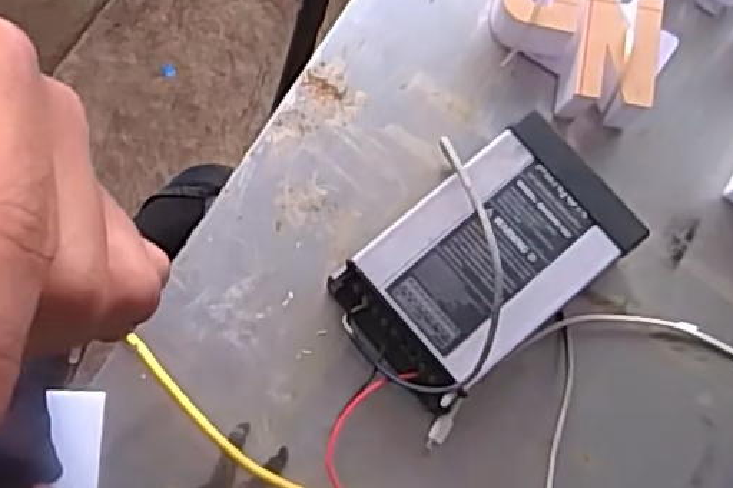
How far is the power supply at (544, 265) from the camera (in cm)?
55.9
